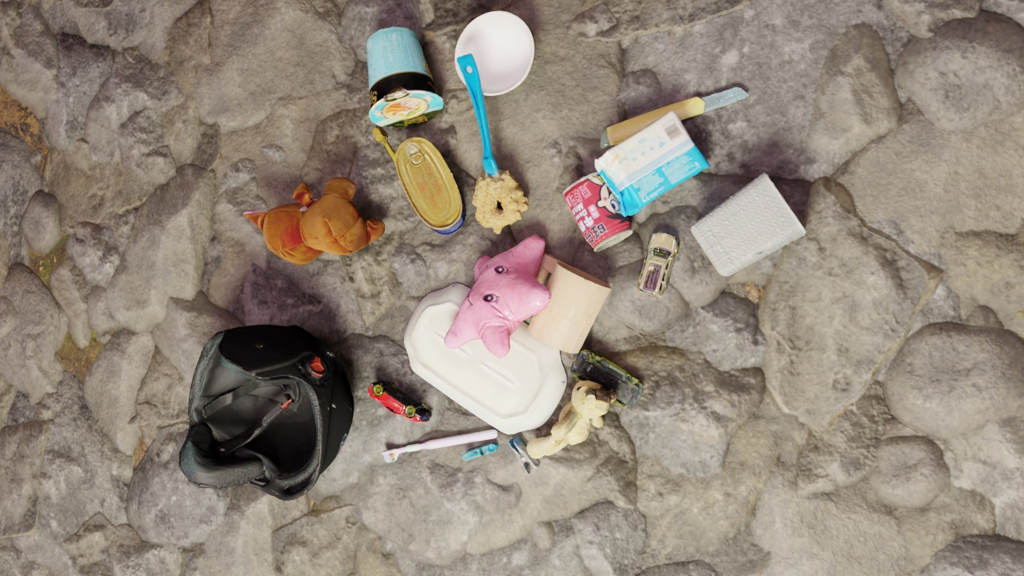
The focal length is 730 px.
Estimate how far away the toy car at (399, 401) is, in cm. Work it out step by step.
Edges: (371, 383), (427, 421)
Real size ≈ 10.3 cm
Size in pixels = √((427 − 371)² + (421 − 383)²) = 68 px
Depth = focal length × real size ÷ size in pixels = 730 × 10.3 ÷ 68 = 110.6 cm
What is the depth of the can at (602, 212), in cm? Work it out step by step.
Edges: (577, 180), (617, 243)
Real size ≈ 10.3 cm
Size in pixels = √((617 − 577)² + (243 − 180)²) = 75 px
Depth = focal length × real size ÷ size in pixels = 730 × 10.3 ÷ 75 = 100.3 cm
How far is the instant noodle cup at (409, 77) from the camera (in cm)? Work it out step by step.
Edges: (404, 27), (404, 127)
Real size ≈ 14.9 cm
Size in pixels = 127 − 27 = 100 px
Depth = focal length × real size ÷ size in pixels = 730 × 14.9 ÷ 100 = 108.8 cm
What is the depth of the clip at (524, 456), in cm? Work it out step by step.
Edges: (512, 436), (534, 468)
Real size ≈ 5.6 cm
Size in pixels = √((534 − 512)² + (468 − 436)²) = 39 px
Depth = focal length × real size ÷ size in pixels = 730 × 5.6 ÷ 39 = 104.8 cm
